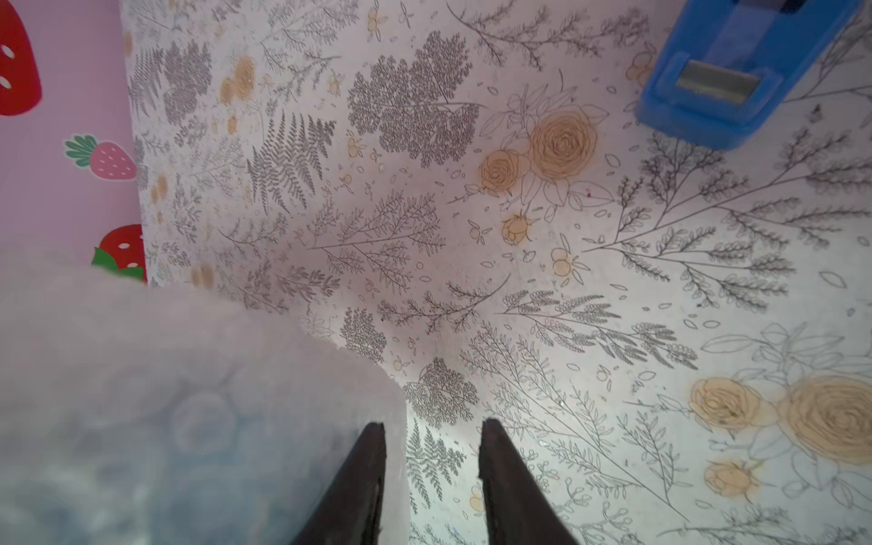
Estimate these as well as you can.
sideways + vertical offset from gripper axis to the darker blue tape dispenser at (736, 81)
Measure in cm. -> 11.8cm to the right, 9.5cm up
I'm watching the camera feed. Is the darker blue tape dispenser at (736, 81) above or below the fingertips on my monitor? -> Above
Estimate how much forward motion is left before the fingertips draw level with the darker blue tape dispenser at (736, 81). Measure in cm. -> Around 7.4cm
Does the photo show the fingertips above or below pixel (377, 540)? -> Above
